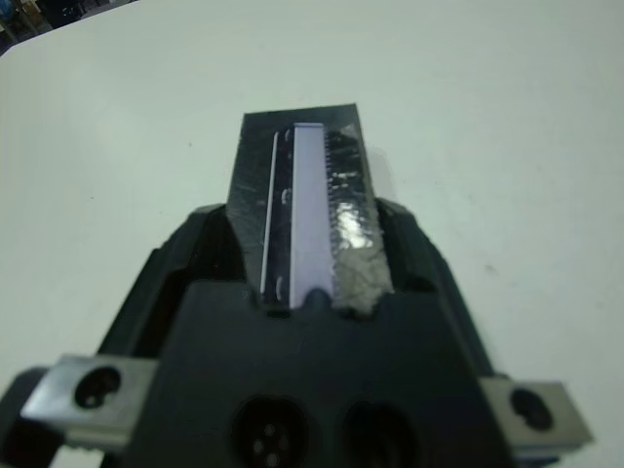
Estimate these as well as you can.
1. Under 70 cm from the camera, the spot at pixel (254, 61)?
Yes.
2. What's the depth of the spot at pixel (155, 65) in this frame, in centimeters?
30 cm.
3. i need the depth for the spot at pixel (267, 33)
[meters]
0.29 m.
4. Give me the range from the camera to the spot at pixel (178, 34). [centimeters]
33 cm.
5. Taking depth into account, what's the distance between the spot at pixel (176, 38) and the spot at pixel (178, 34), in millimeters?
8 mm.
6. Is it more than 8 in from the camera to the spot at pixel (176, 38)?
Yes.
